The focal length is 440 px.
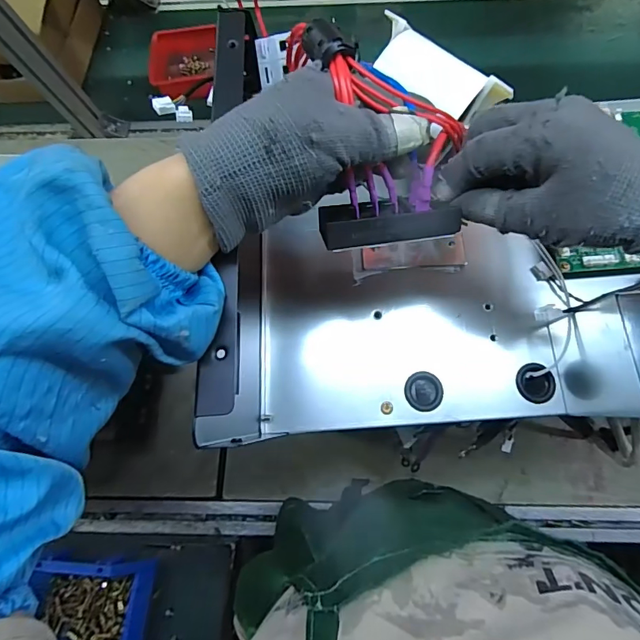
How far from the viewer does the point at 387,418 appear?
14.45 inches

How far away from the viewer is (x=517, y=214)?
22.7cm

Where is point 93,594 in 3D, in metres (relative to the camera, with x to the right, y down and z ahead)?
(-0.278, 0.327, 0.643)

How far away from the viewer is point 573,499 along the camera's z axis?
2.078 feet

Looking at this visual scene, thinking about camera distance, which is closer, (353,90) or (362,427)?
(353,90)

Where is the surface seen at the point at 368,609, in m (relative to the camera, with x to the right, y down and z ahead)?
(0.024, 0.132, 0.236)

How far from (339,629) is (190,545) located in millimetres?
501

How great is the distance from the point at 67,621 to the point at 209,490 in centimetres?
21.1

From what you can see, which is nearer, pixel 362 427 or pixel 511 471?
pixel 362 427

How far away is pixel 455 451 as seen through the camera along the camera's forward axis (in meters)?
0.657

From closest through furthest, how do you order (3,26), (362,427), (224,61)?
(224,61), (362,427), (3,26)

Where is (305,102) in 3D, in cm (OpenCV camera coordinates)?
(-0.7, -10.8, 20.1)

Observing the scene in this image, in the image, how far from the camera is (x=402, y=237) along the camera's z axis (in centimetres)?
25.6

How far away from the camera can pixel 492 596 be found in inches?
9.37

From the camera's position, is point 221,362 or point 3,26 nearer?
point 221,362

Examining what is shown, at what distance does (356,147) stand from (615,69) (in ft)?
3.261

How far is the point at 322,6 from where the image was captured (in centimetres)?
86.3

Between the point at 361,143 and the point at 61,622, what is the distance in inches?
28.22

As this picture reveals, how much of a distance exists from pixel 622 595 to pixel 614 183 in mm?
201

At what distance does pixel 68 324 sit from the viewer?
180mm

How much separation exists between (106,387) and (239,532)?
1.710ft

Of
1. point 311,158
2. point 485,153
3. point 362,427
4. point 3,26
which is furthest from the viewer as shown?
point 3,26

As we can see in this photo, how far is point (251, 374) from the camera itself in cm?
36.3
